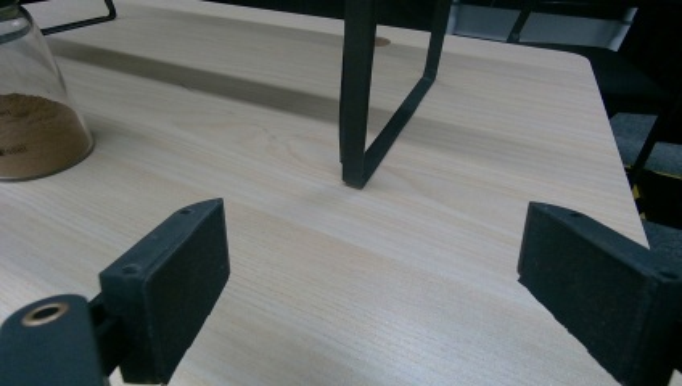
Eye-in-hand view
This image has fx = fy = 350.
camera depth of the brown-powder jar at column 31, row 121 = 0.088 m.
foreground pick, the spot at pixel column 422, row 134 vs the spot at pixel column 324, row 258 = The spot at pixel column 324, row 258.
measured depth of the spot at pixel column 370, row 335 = 0.062 m.
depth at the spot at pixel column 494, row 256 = 0.077 m.
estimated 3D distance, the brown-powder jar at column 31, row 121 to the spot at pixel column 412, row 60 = 0.157 m.
